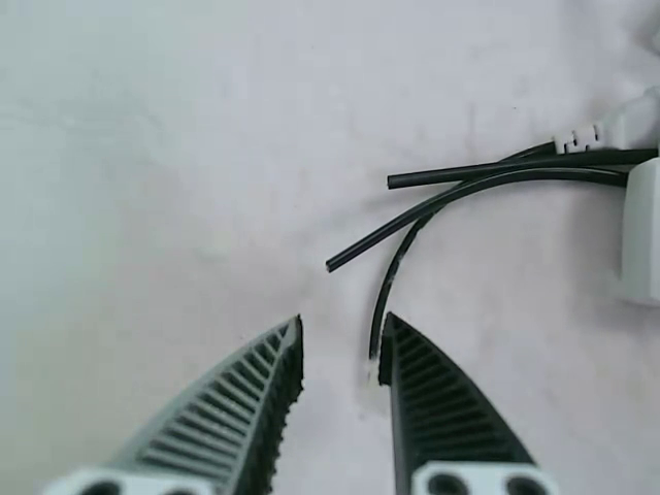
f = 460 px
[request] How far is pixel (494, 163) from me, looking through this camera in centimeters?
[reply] 17.1
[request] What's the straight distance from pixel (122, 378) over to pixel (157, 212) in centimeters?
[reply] 6.9
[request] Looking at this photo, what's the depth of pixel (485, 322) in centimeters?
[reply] 16.9
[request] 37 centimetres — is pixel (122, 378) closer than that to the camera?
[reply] yes
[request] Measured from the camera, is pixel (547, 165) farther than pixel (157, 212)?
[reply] no
